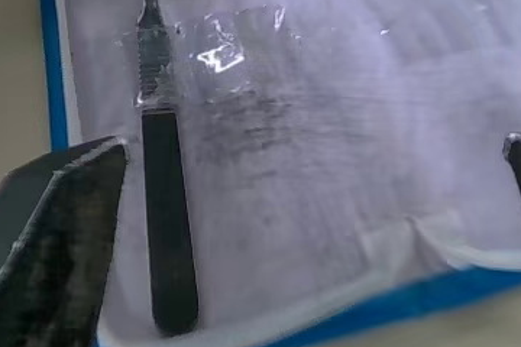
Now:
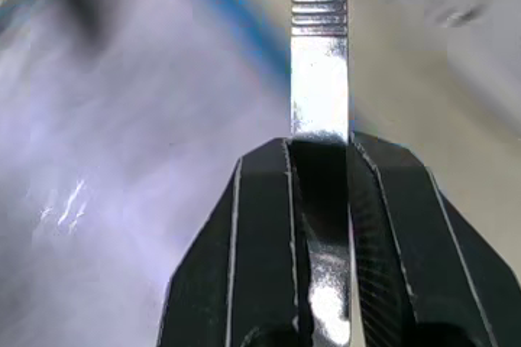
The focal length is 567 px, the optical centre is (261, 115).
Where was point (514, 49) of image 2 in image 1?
out of view
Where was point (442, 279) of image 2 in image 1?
on the gripper
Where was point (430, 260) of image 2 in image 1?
on the gripper
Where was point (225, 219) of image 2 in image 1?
on the gripper
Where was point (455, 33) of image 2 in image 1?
out of view
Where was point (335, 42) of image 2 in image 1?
moved
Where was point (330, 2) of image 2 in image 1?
moved
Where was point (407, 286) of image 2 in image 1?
on the gripper
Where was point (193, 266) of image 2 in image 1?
on the gripper
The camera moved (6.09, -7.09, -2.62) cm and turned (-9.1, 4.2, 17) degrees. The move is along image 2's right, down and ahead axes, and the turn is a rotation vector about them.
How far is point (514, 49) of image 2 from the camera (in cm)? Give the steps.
Match in image 1: out of view, so can't triangulate
Depth by eye ~ 23.4 cm
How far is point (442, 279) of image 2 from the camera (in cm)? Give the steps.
Match in image 1: it moves with the camera, so can't triangulate
Depth by eye ~ 6.2 cm
